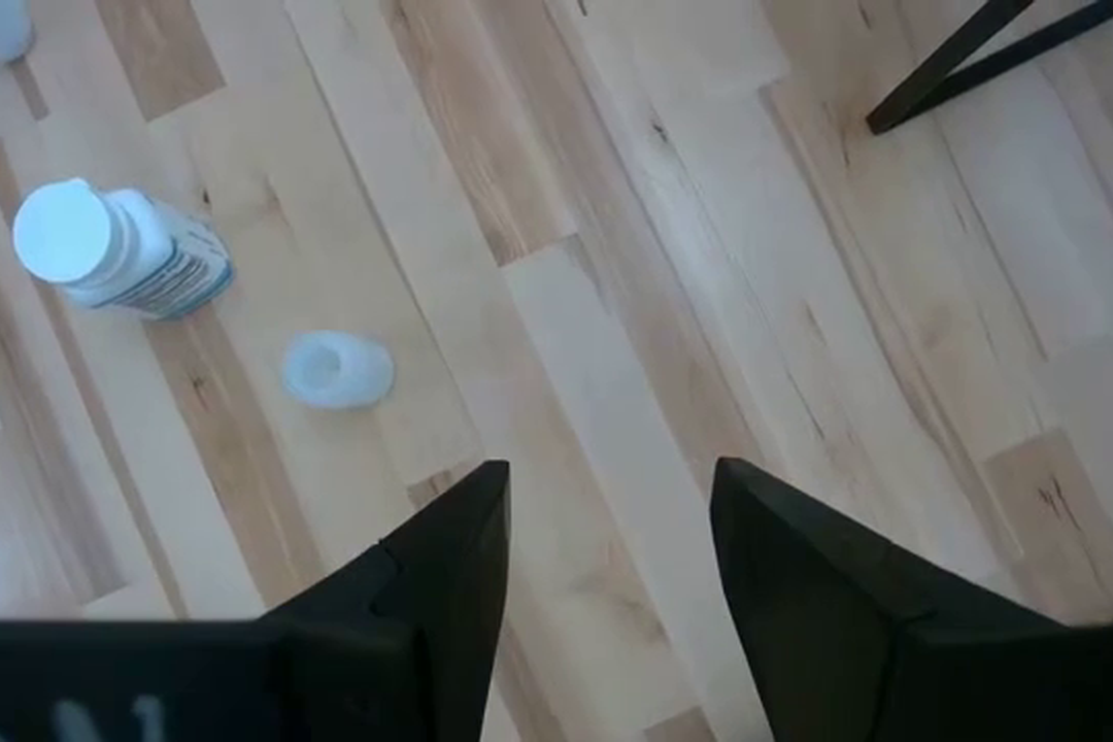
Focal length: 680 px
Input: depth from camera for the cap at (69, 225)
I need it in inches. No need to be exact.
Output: approx. 10 in
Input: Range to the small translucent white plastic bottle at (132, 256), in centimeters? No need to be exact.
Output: approx. 27 cm
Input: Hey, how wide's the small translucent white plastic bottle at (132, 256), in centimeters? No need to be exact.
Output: approx. 5 cm
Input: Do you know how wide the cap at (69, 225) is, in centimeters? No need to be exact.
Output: approx. 4 cm
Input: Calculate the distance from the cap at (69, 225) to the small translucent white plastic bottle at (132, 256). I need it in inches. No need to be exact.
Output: approx. 1 in
